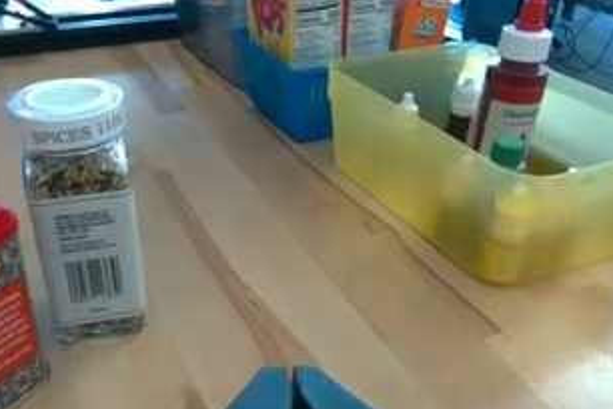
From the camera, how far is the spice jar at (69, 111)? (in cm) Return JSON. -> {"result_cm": 24.2}
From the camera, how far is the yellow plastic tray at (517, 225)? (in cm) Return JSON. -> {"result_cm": 31.1}
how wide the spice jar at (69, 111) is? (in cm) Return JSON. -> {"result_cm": 4.1}
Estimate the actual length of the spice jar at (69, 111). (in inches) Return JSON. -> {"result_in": 4.4}
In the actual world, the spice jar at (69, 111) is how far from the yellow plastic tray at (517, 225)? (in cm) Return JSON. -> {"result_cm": 21.1}
